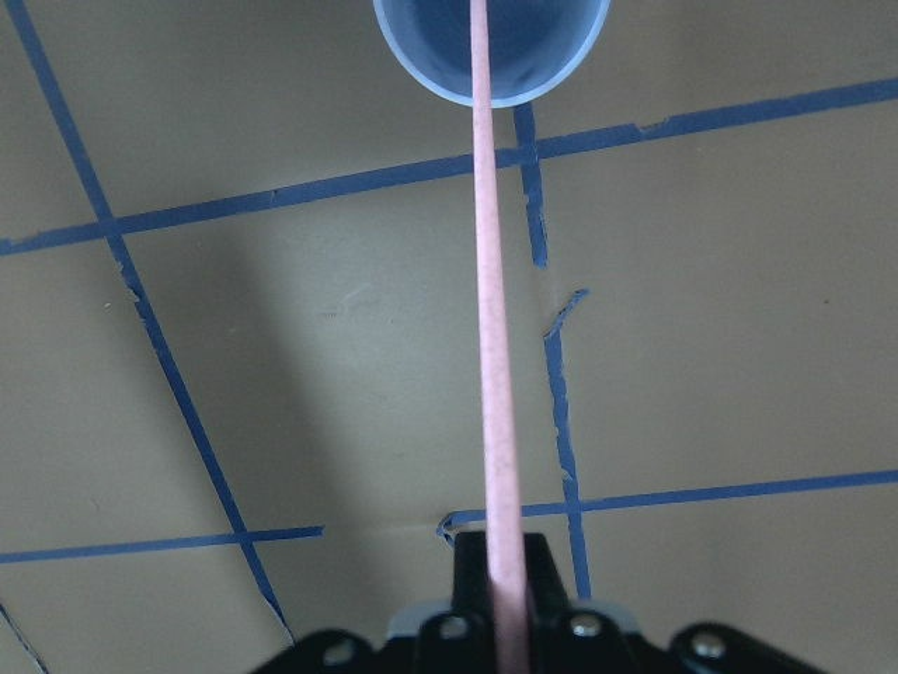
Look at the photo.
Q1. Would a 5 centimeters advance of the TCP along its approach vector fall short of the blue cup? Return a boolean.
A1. true

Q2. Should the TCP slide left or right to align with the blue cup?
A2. Confirmed: left.

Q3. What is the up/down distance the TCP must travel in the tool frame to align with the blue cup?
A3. 16.8 centimeters up relative to the gripper axis.

